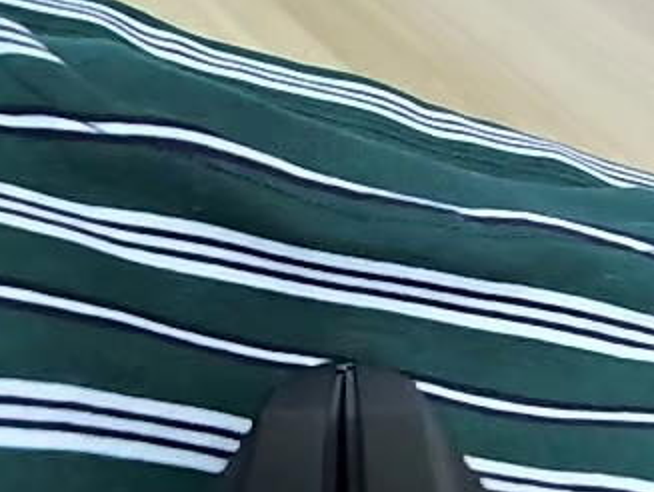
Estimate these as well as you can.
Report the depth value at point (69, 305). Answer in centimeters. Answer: 11.0
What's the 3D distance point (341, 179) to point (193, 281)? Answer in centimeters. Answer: 3.9
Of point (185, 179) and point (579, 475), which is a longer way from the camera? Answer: point (185, 179)
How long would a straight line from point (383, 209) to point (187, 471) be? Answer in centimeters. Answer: 6.5
